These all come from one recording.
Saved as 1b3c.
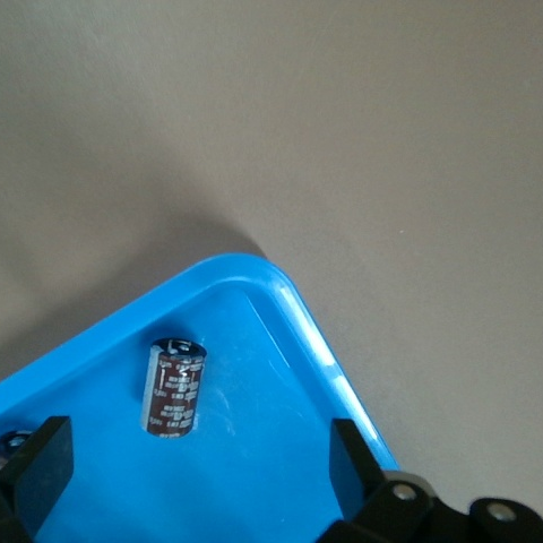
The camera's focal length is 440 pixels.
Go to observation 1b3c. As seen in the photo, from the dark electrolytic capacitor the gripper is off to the right.
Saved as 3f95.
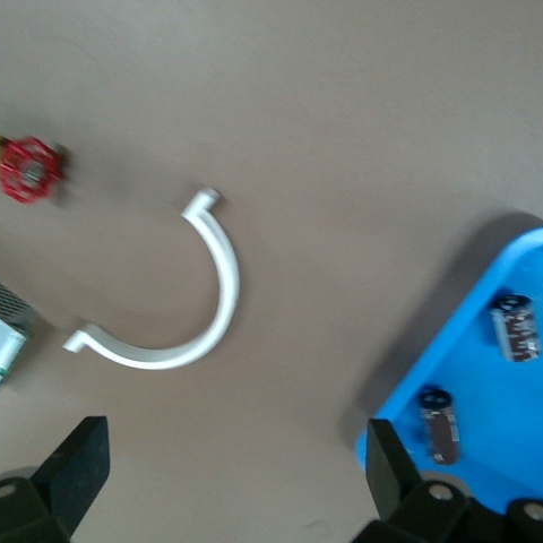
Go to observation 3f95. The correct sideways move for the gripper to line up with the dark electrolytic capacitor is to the right.
